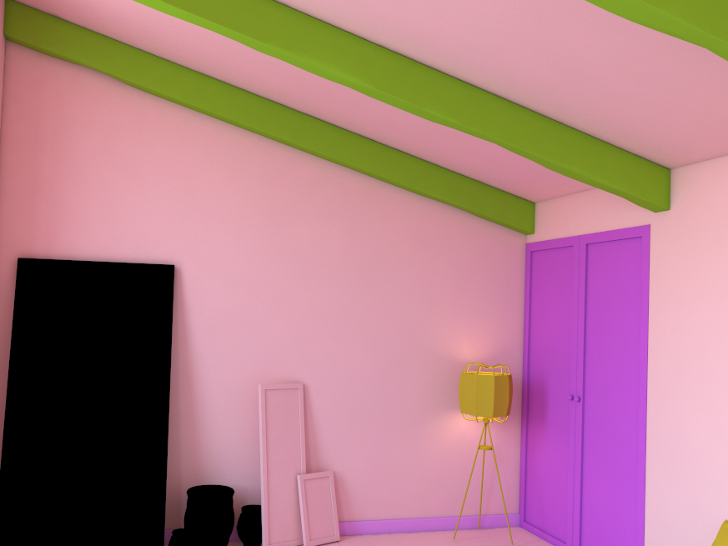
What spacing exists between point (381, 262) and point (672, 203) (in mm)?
2388

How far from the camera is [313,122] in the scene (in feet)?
20.2

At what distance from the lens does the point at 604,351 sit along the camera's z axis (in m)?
5.71

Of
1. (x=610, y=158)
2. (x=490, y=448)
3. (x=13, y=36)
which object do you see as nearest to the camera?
(x=610, y=158)

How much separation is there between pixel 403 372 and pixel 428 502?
1.16m

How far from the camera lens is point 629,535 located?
5336 millimetres

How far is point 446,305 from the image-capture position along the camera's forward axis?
21.6 ft

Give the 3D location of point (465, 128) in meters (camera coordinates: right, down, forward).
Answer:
(0.64, -0.91, 4.69)

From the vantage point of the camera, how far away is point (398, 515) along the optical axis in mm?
6373

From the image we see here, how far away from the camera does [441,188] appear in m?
6.48

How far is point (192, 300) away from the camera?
5.91 metres

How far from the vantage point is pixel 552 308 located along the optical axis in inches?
253

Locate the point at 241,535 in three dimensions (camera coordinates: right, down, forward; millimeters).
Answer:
(-957, 2049, 5721)

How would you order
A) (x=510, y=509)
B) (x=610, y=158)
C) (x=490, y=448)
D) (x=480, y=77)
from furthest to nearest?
(x=510, y=509), (x=490, y=448), (x=610, y=158), (x=480, y=77)

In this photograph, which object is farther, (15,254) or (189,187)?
(189,187)

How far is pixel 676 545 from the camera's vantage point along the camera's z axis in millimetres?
4868

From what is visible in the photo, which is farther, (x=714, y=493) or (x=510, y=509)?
(x=510, y=509)

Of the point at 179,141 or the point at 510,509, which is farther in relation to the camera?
the point at 510,509

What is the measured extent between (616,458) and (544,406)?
1031 millimetres

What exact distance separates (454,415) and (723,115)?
3436 mm

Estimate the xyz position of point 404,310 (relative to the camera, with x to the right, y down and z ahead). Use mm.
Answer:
(356, 328, 6474)

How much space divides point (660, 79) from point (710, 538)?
110 inches

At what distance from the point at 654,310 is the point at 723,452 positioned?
1067 mm
